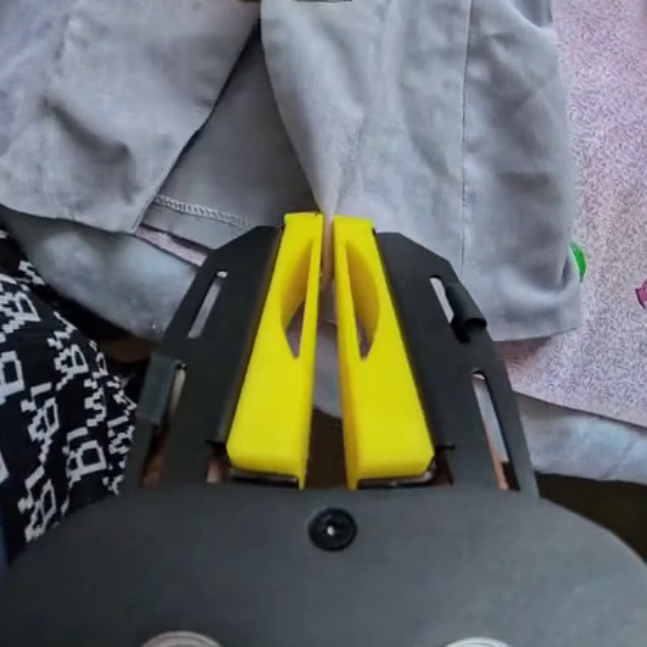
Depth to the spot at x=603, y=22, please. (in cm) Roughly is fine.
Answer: 22 centimeters.
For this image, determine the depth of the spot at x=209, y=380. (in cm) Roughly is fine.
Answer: 8 centimeters.
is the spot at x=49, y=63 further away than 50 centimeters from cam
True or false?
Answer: False.
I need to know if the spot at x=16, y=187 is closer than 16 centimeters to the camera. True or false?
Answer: False.
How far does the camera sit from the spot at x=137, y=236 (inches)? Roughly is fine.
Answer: 9 inches.
